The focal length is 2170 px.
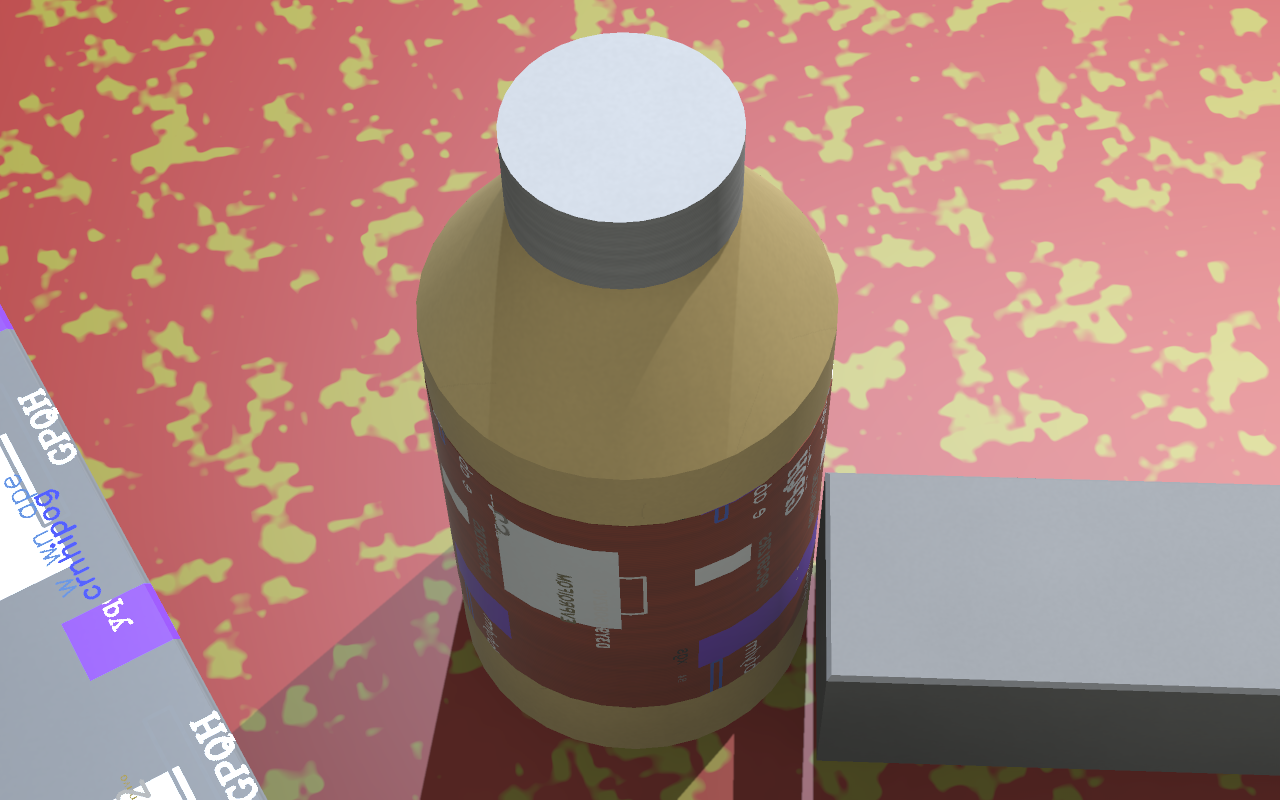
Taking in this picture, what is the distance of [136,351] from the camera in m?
0.386

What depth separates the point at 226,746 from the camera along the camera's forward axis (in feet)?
0.859

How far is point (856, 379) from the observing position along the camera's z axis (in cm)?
38.0

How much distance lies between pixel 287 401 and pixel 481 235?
0.366ft

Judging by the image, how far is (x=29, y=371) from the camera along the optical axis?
0.293 meters

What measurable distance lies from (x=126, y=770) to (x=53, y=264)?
0.525 ft

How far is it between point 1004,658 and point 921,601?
15 millimetres

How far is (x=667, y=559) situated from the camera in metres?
0.293

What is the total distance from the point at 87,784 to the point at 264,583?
10.1 cm

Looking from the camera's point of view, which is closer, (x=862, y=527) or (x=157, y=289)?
(x=862, y=527)

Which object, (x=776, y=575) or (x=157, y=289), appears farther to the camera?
(x=157, y=289)

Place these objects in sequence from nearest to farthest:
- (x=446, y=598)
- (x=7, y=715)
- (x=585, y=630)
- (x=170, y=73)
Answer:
(x=7, y=715)
(x=585, y=630)
(x=446, y=598)
(x=170, y=73)

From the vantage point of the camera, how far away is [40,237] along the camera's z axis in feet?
1.314

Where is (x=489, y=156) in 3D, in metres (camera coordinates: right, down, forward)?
(-0.028, -0.046, 0.410)

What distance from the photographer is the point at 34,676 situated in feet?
0.877

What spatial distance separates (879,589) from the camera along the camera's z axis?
324mm

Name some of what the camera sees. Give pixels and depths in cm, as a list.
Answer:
- bottle [630,398]: 27.1 cm

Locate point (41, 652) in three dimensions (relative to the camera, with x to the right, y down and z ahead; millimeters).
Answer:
(-74, 31, 269)
